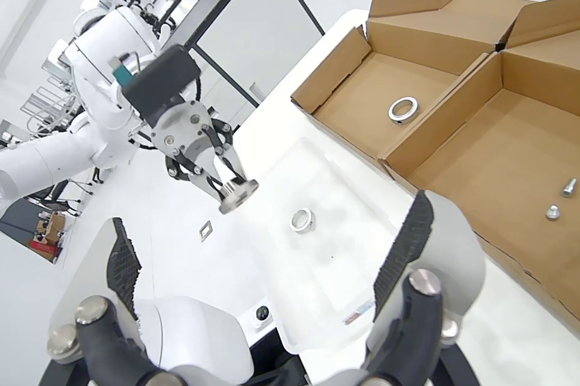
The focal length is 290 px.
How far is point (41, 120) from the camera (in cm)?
497.7
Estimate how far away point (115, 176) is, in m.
4.542
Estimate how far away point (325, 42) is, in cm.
78.9
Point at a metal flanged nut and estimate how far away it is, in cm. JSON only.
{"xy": [399, 119], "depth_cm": 49.0}
